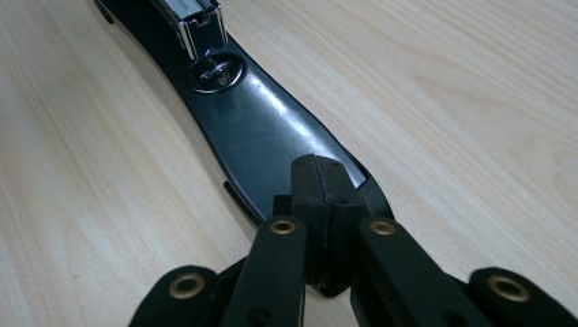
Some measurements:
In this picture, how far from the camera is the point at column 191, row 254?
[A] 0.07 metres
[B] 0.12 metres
[B] 0.12 metres
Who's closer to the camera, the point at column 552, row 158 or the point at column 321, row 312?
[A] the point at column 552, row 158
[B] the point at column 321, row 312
[B] the point at column 321, row 312
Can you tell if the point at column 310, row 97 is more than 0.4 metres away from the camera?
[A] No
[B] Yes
[A] No
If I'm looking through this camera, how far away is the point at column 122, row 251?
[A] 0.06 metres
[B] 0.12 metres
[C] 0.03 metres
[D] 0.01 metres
[B] 0.12 metres
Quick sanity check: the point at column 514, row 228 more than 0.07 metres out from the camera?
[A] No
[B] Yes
[B] Yes
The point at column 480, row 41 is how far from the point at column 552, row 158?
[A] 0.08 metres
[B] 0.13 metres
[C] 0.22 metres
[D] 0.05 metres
[A] 0.08 metres
